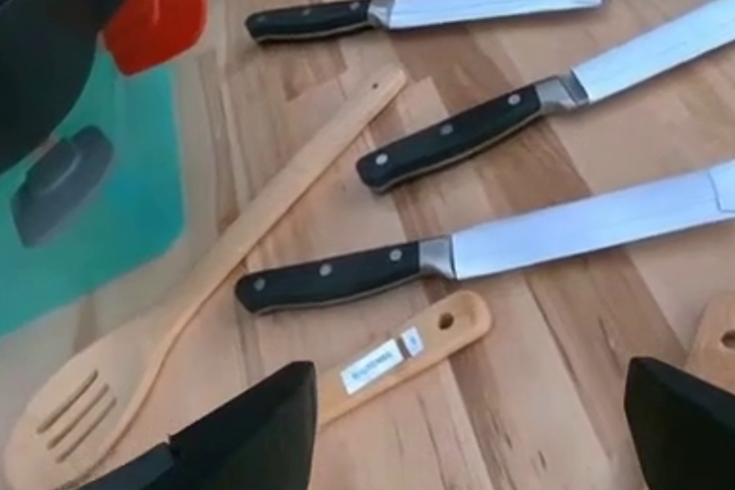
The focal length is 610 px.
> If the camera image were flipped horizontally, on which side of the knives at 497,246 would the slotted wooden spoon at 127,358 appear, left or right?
right
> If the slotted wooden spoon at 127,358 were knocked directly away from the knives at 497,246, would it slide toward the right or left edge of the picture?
left
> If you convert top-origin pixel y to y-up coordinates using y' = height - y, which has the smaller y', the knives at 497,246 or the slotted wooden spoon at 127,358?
the slotted wooden spoon
